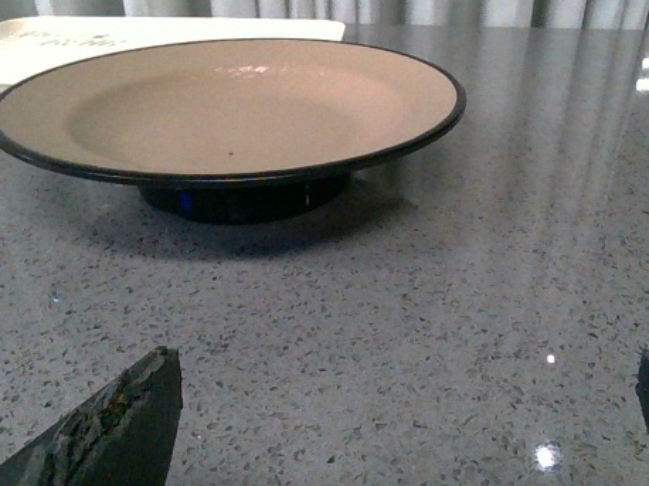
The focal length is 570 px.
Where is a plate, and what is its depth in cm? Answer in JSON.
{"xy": [199, 118], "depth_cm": 32.6}
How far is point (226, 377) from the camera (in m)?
0.174
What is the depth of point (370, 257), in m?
0.234
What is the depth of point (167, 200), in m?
0.274
